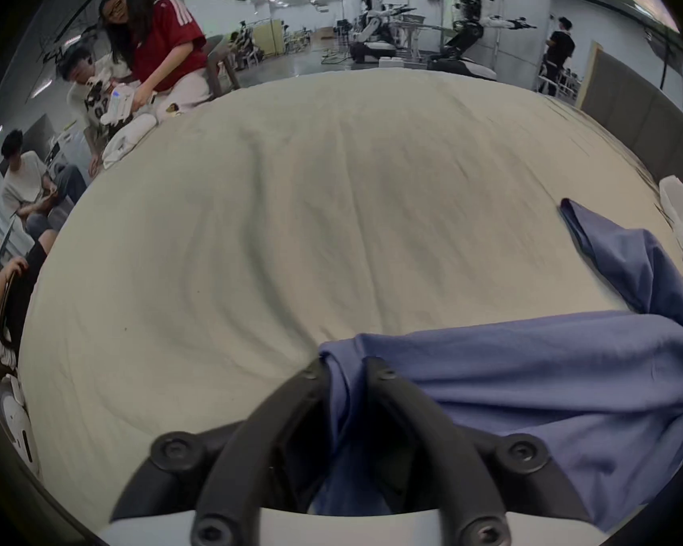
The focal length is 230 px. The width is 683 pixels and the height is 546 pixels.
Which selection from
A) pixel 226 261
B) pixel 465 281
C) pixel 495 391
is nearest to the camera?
pixel 495 391

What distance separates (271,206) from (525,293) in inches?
7.89

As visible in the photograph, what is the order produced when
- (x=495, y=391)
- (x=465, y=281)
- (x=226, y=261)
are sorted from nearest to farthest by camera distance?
(x=495, y=391), (x=465, y=281), (x=226, y=261)

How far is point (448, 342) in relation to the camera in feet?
0.341

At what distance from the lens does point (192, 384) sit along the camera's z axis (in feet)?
0.357

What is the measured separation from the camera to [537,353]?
0.291ft

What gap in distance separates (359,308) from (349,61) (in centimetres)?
425.6

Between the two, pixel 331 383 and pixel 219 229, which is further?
pixel 219 229

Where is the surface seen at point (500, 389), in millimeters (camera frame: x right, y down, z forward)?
(82, 63, 90)

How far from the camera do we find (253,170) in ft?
0.684

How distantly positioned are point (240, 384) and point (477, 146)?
1.026ft

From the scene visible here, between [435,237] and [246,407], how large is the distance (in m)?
0.156

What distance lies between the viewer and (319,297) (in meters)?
0.131

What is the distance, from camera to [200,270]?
0.494 ft

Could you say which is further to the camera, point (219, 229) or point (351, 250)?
point (219, 229)

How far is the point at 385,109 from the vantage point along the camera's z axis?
26.7 cm

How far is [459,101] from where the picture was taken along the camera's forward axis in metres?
0.292

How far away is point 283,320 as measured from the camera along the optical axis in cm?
12.6

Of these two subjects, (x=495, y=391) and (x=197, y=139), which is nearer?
(x=495, y=391)

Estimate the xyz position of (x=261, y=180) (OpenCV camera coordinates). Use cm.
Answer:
(-7.7, -8.7, 19.7)

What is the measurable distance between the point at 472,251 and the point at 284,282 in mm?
126

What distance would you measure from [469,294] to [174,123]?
2.572ft

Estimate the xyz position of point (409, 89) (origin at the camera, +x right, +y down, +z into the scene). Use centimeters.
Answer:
(12.7, -35.1, 32.6)
